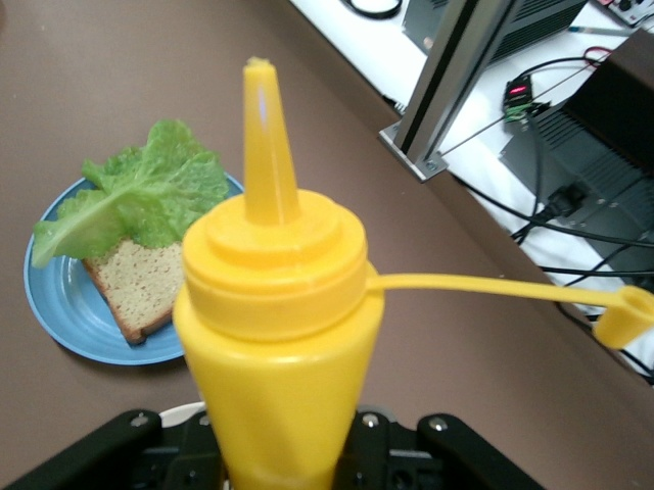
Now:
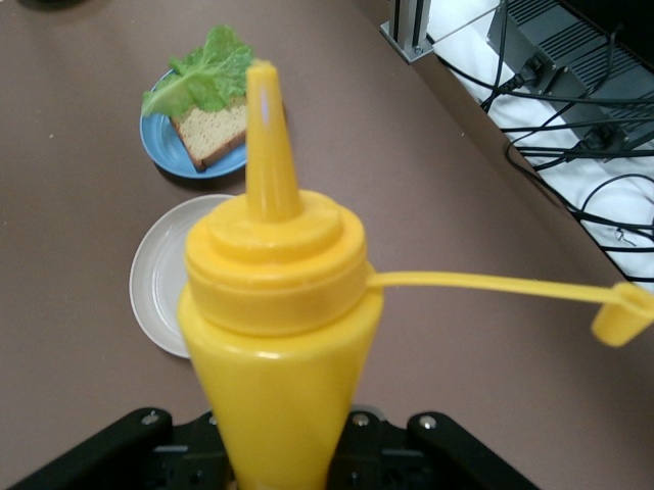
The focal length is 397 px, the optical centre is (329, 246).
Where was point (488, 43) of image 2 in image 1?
[501, 159]
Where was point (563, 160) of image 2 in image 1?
hidden
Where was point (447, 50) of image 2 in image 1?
[457, 165]
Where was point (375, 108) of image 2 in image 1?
[389, 240]
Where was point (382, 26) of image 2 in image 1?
[382, 132]
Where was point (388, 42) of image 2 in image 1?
[391, 153]
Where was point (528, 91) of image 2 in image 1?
[560, 222]
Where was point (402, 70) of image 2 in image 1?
[413, 190]
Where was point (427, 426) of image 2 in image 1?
on the gripper
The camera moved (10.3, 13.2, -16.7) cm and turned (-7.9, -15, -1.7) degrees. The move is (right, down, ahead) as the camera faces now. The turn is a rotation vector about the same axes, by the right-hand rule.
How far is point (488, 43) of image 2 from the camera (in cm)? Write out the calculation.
Match in image 1: (501, 159)
Lens distortion: small
Without the rotation = (501, 159) rotated by (7.9, 15, 1.7) degrees = (661, 86)
Disparity in x = 661 − 488 = 173 px
Pixels from centre = 661 − 329 = 332 px
Depth = (focal length × move right − pixels from centre × move ahead) / disparity = (397 × 10.3 − 332 × (-16.7)) / 173 = (4089.1 − (-5544.4)) / 173 = 9633.5 / 173 = 55.7 cm
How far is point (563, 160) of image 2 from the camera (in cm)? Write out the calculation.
Match in image 1: hidden, so can't triangulate
Depth by eye ≈ 48.1 cm
